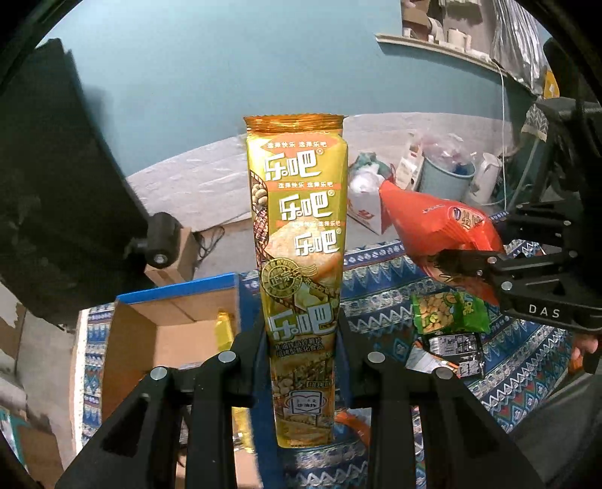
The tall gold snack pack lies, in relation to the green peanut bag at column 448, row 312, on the left side of it in the image.
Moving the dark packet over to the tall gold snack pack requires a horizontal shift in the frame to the left.
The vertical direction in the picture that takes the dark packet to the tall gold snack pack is up.
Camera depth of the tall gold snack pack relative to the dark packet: closer.
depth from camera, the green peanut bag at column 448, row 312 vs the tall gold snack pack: farther
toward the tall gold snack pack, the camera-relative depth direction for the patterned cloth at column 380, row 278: closer
